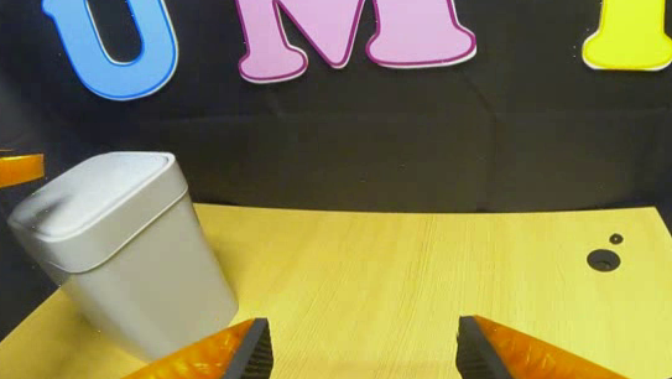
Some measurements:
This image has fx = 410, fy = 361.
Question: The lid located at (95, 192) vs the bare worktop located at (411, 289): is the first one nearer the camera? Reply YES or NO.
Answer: YES

